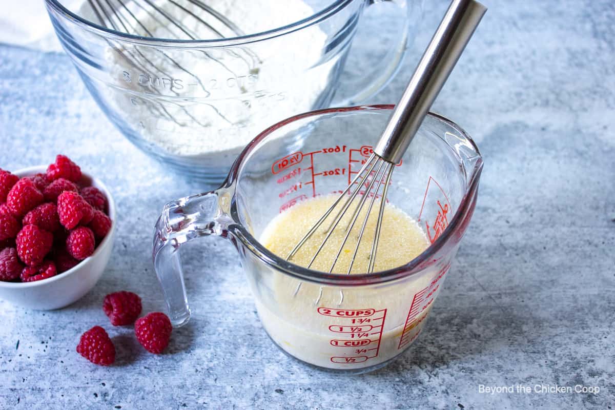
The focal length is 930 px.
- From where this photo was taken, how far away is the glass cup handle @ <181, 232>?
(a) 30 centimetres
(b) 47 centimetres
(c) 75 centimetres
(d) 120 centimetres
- b
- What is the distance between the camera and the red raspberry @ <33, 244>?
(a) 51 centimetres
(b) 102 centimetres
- a
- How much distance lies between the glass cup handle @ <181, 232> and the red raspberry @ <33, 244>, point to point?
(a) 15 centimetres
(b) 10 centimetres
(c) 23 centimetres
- b
